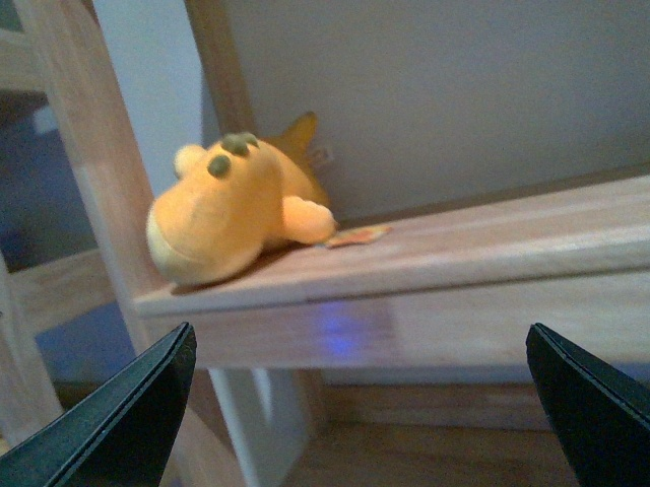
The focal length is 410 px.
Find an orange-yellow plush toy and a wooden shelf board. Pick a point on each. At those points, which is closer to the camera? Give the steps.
Orange-yellow plush toy: pixel (236, 208), depth ≈ 34.9 cm
Wooden shelf board: pixel (477, 264), depth ≈ 25.4 cm
Depths: 25.4 < 34.9
Answer: wooden shelf board
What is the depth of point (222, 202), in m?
0.339
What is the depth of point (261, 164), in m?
0.374
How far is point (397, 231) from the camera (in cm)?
39.7
